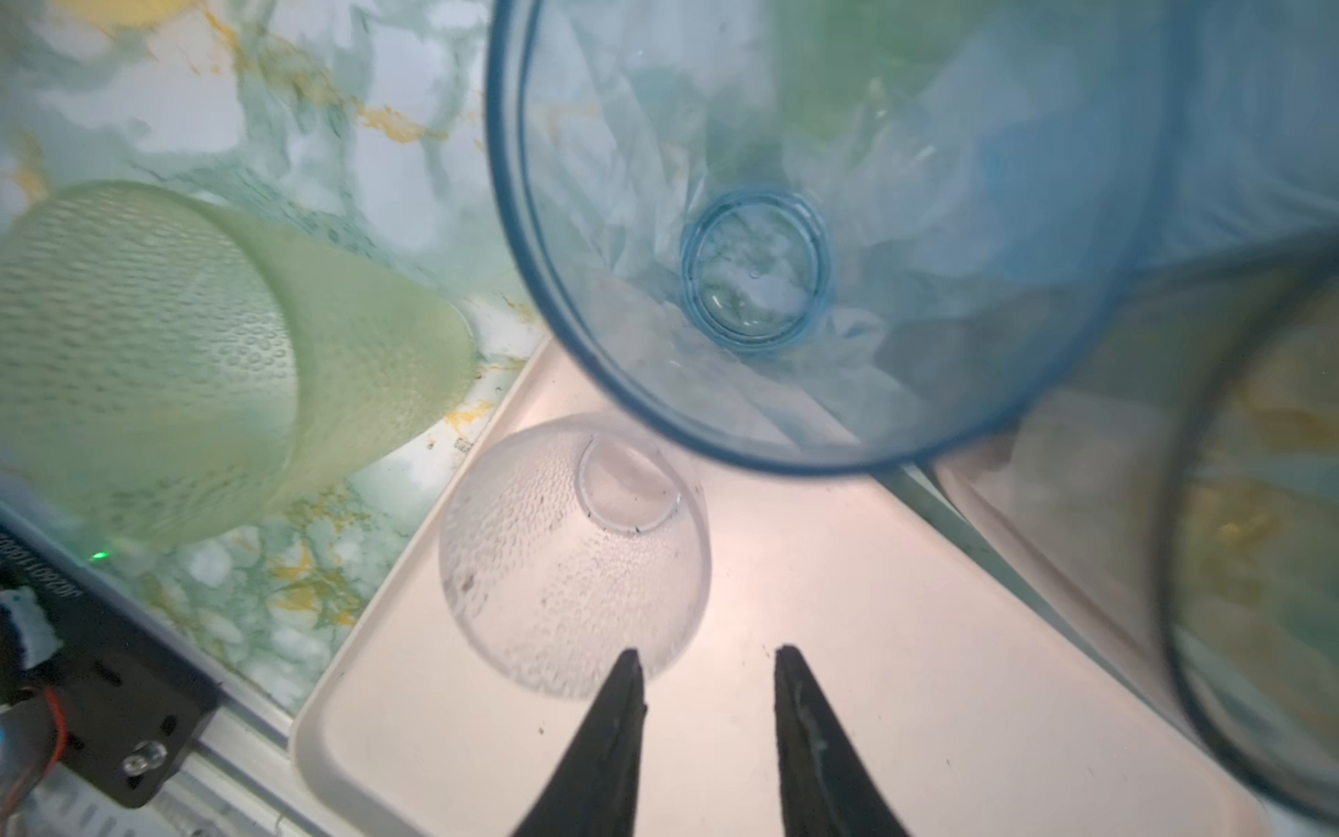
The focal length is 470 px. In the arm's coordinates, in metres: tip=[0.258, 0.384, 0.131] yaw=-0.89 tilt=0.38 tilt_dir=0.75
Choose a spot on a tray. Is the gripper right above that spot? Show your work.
Tray: pixel (1006, 742)
Spot straight below the gripper: (707, 505)
Offset right in the image ≈ 0.134 m
Offset up in the image ≈ -0.103 m
Image right, in the arm's axes = (cos(yaw), sin(yaw)) = (cos(-0.89), sin(-0.89)) = (0.629, -0.777)
Image up, in the arm's axes = (-sin(yaw), cos(yaw)) = (0.777, 0.629)
Move = offset right × image right + offset up × image up = 0.134 × (0.629, -0.777) + (-0.103) × (0.777, 0.629) = (0.004, -0.169) m
Goal = tip + move = (0.258, 0.384) + (0.004, -0.169) = (0.262, 0.215) m
Length of the move = √(0.004² + (-0.169)²) = 0.169 m
Lined up (within 0.02 m)? 0.169 ≥ 0.02, so no
